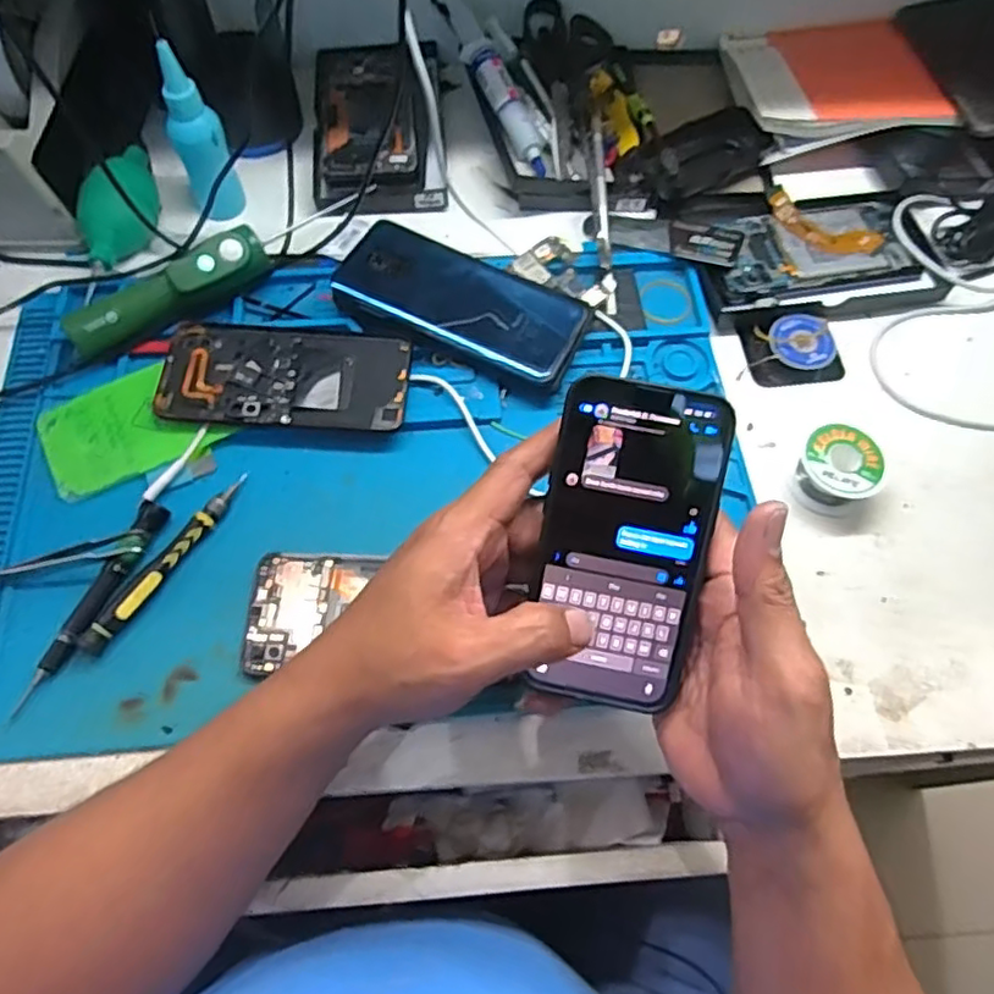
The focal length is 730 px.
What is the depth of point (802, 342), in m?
0.503
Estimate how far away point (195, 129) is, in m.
0.481
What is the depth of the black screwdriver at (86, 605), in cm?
41.0
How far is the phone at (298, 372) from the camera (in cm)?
47.4
